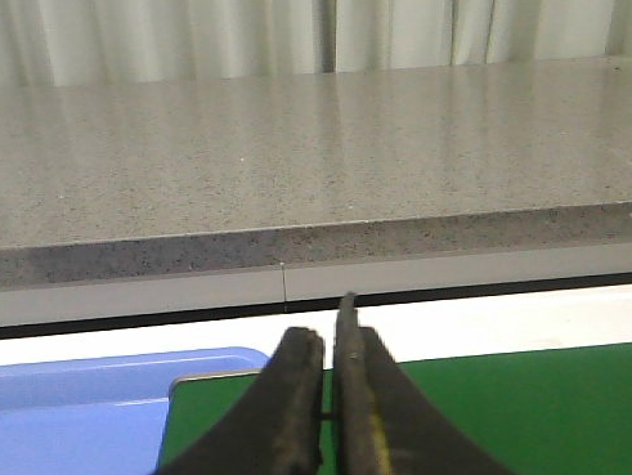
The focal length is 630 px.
pixel (424, 458) distance from pixel (582, 460) (centimeters):
32.5
pixel (424, 458) camera distance (centimeters):
7.4
sensor-to-pixel (582, 460) distance (centimeters):
35.2
dist pixel (137, 270) to pixel (126, 207) (centimeters):
8.3
closer one (pixel (223, 79), pixel (137, 270)):
pixel (137, 270)
camera range to pixel (126, 207) (centimeters):
64.4
estimated depth of pixel (447, 278) (centimeters):
61.5
